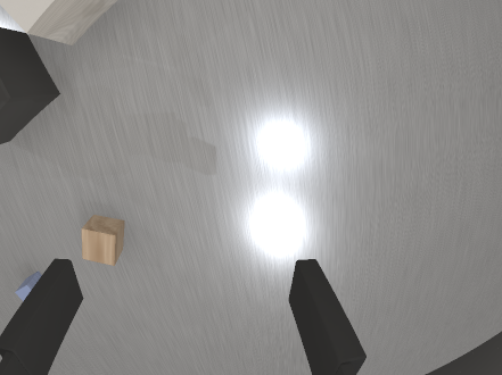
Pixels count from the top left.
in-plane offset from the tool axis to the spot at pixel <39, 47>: Left: 11.1 cm and up: 10.7 cm
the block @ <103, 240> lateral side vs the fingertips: Left
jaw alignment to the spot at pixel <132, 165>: Left: 4.3 cm and up: 1.3 cm
